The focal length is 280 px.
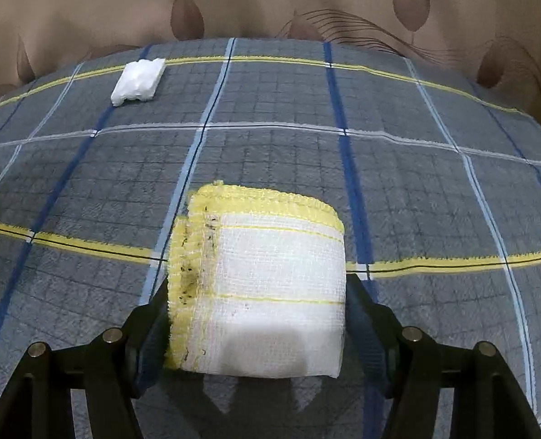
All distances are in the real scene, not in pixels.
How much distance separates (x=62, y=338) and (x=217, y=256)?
100mm

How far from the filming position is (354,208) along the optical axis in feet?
0.510

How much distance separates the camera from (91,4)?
0.214m

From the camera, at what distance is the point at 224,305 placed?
0.092 metres

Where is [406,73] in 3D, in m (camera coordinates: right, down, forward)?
(0.156, -0.163, 0.258)

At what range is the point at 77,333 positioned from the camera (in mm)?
107

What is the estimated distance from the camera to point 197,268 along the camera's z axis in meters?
0.095

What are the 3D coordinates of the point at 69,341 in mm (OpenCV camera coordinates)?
(-101, 64, 104)

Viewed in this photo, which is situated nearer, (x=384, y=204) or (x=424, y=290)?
(x=424, y=290)

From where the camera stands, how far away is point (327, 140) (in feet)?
0.620

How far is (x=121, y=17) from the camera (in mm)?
239

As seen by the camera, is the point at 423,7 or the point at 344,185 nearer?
the point at 344,185

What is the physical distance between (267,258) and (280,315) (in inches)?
0.84

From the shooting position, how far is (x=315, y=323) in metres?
0.096

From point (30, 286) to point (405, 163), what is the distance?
0.260 meters

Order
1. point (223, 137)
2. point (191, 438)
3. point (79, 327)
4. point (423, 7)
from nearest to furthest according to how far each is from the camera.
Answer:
point (191, 438) → point (79, 327) → point (223, 137) → point (423, 7)

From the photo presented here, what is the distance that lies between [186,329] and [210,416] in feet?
0.144

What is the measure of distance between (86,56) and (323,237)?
0.391 meters

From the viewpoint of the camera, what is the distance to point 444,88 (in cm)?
25.2

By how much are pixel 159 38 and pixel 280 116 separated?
0.704ft

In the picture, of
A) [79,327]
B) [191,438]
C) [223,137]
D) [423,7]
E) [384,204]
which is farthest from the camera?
[423,7]

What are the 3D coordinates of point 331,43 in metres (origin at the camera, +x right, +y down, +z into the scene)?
(0.072, -0.202, 0.271)

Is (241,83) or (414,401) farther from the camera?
(241,83)
